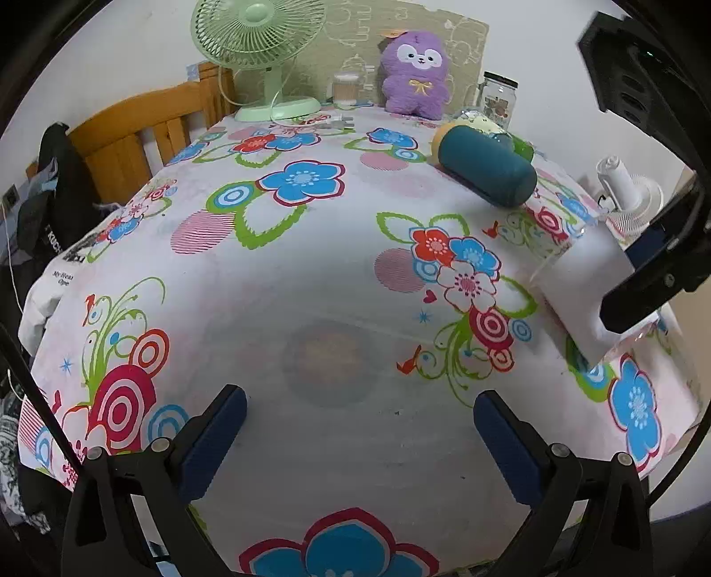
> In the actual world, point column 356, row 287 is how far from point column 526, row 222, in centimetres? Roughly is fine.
20
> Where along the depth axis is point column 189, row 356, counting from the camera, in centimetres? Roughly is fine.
12
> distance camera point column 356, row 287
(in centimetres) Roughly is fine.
16
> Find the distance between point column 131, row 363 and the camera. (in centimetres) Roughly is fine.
12
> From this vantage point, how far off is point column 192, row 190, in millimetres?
227
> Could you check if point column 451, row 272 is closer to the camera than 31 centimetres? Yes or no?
Yes.
